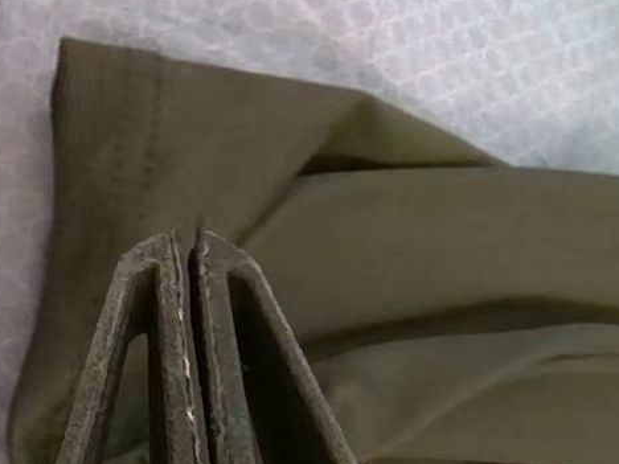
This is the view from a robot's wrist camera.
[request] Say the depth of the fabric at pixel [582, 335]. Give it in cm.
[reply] 23.8 cm.
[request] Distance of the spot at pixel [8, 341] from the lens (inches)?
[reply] 7.0 in.
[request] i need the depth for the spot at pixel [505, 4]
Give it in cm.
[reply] 26.7 cm.
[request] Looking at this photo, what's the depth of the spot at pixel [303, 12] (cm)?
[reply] 22.3 cm.
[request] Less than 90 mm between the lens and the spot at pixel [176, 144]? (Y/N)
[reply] N.
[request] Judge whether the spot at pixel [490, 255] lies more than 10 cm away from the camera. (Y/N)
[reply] Y.
